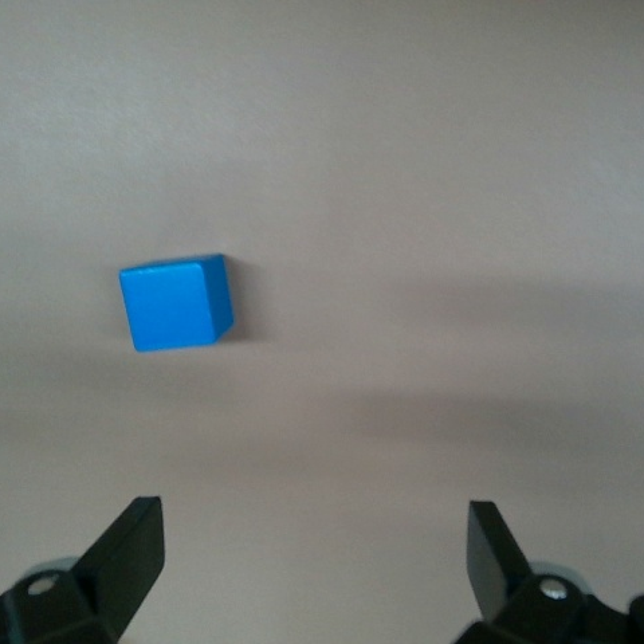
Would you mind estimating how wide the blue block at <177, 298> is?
Close to 5.9 cm.
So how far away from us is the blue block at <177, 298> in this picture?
Roughly 29.7 cm from the viewpoint.
